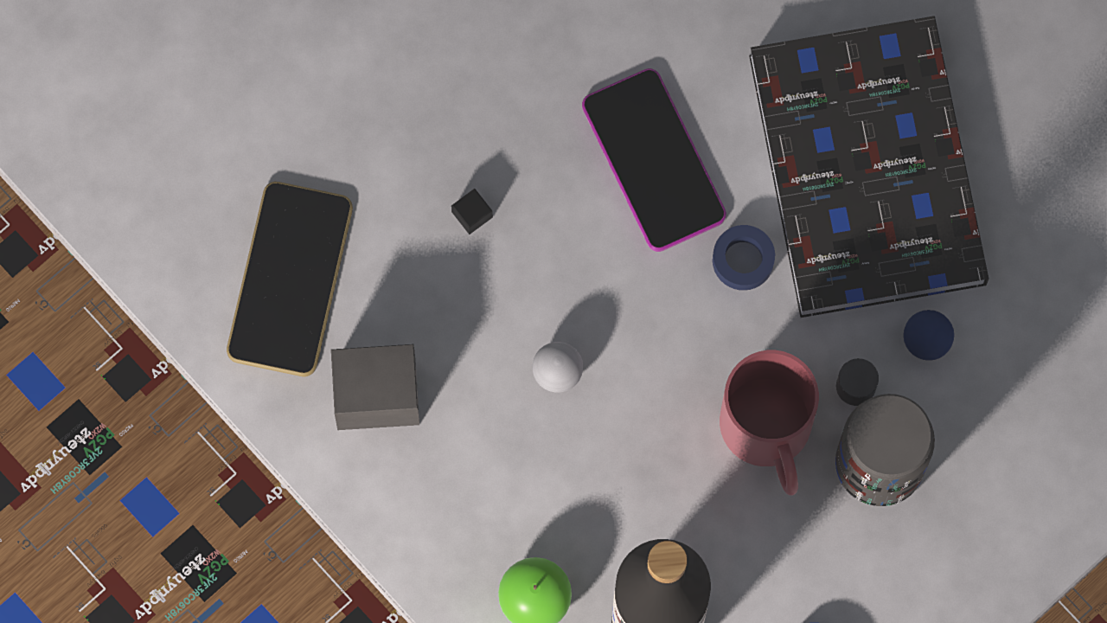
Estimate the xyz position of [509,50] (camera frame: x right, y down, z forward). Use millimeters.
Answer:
(-38, -224, 4005)

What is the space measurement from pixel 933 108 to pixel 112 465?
1048mm

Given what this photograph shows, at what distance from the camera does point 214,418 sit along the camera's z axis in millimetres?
4625

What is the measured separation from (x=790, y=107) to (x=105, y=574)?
992 mm

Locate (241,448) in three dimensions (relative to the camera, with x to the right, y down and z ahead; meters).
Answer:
(-0.309, 0.136, 4.618)

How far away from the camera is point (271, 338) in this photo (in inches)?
155.02

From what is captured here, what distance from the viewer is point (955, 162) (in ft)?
12.987

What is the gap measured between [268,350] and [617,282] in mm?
301

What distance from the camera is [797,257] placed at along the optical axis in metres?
3.939

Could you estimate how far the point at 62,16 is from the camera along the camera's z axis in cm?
401.0

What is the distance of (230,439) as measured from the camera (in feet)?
15.157

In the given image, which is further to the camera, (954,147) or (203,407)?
(203,407)

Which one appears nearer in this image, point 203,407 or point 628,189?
point 628,189

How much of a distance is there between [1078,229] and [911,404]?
263 mm

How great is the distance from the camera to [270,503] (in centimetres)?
460.5

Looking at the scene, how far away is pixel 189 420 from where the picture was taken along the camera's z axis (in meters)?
4.624

